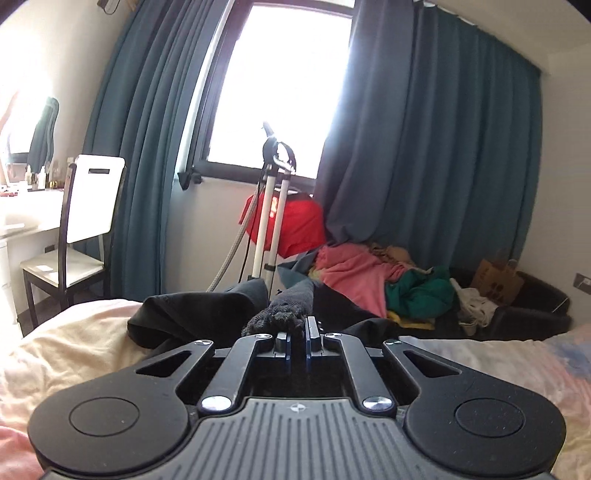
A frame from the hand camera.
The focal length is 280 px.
Relative to the camera, is the red bag @ (299, 225) nearer than the white stand @ (267, 206)?
Nope.
What distance separates pixel (351, 193) from the camera in mm?
The camera's distance to pixel (351, 193) comes out to 1426 mm.
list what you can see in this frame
A gripper, a bed, blue curtains, a window, a chair, a desk with a mirror, a white stand, something red and a pile of clothes.
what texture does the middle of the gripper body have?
It has a row of parallel raised ridges.
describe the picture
A black gripper points over a bed toward a bright window with blue curtains, with a chair and desk on the left and a pile of clothes on the right.
